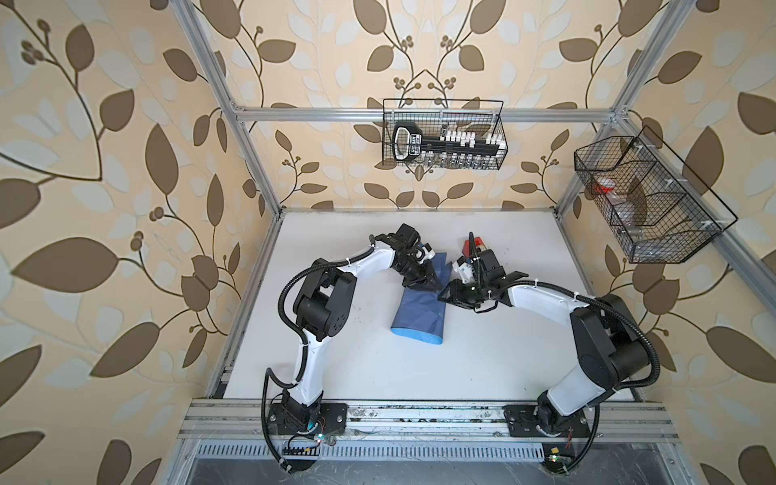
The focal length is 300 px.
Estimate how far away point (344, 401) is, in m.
0.789
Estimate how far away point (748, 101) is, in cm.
59.7
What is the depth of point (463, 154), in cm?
87.1
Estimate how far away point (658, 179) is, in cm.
75.4
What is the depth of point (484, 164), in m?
0.899
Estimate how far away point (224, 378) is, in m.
0.840
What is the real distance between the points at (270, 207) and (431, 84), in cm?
78.3
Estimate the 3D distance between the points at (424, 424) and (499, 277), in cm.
41.5
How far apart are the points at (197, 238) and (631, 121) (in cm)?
128.4
